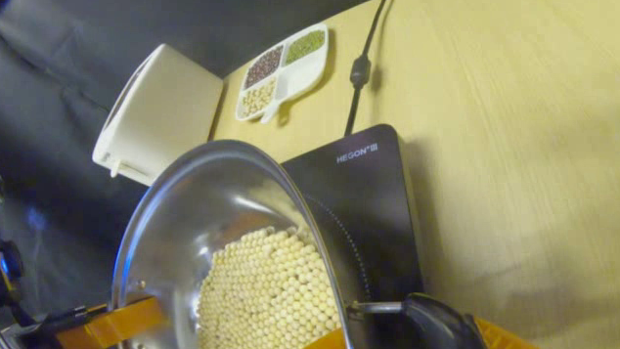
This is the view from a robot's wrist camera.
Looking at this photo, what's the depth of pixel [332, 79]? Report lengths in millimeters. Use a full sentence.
From the lens, pixel [332, 79] is about 342 mm away.
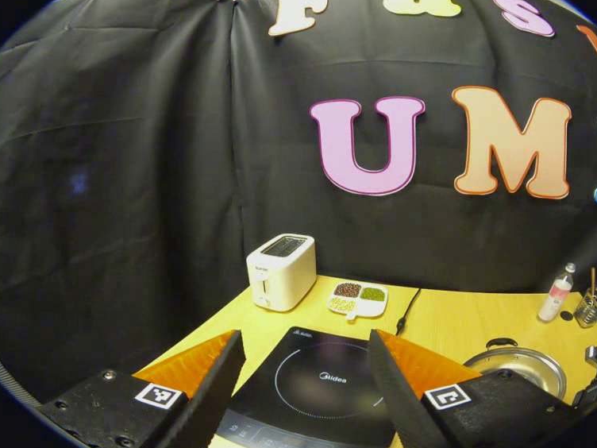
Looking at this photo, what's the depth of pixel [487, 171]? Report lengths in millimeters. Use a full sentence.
From the lens, pixel [487, 171] is about 476 mm away.
